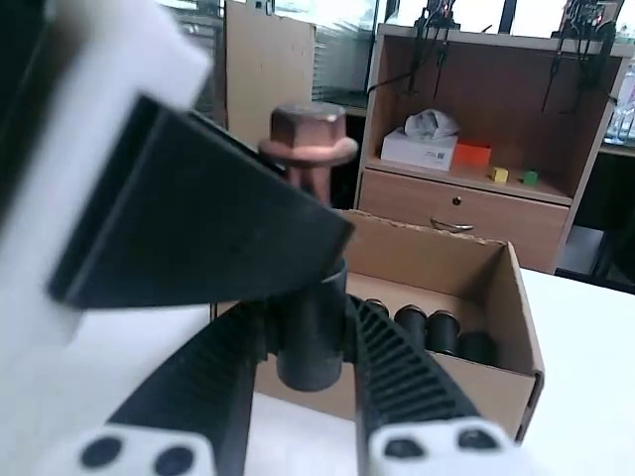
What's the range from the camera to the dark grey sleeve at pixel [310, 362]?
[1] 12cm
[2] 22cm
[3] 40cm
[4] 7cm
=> 1
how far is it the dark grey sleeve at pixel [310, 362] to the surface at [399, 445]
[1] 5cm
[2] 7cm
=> 1
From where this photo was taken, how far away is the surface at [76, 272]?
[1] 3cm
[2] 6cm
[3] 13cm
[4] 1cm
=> 2
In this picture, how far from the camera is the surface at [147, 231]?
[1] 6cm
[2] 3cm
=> 1
